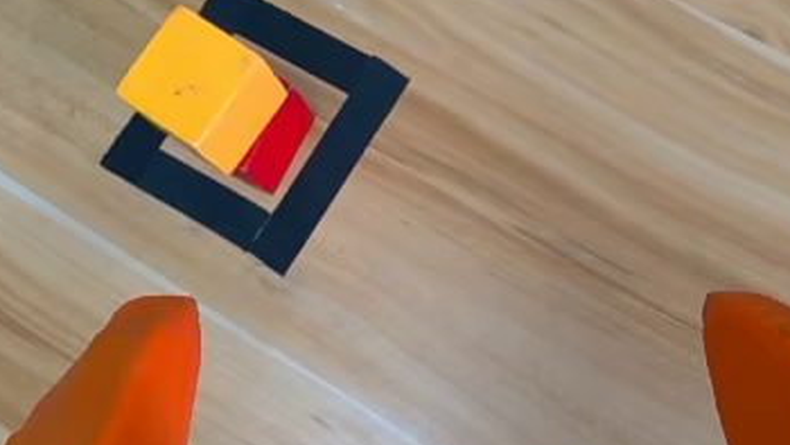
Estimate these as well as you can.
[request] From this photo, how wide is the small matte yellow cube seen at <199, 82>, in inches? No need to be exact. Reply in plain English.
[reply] The real width of the small matte yellow cube seen at <199, 82> is roughly 2 inches.
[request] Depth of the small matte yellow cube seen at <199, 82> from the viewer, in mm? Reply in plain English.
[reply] From the viewpoint of this photo, the small matte yellow cube seen at <199, 82> is 311 millimetres away.
